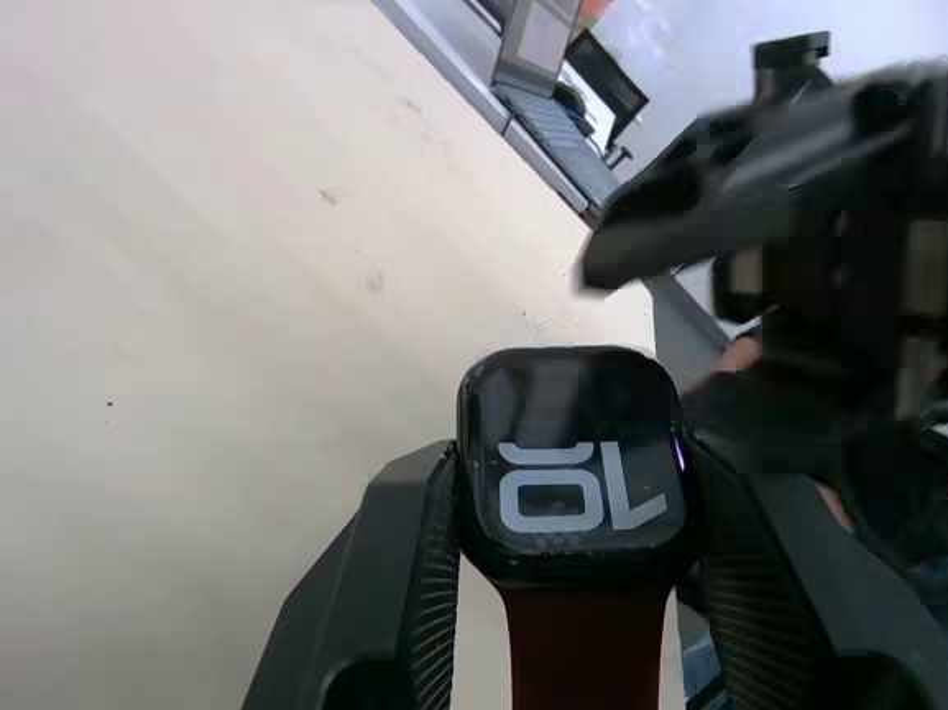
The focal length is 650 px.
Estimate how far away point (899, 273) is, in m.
0.123
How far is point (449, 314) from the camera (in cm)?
35.3
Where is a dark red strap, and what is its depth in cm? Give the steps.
Position in the image: (585, 648)
Endpoints: (513, 688), (658, 688)
Apparent size = 658 − 513 = 145 px
True size ≈ 2.0 cm
Depth = focal length × true size / apparent size = 650 × 2.0 / 145 = 9.0 cm
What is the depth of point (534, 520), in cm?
8.8
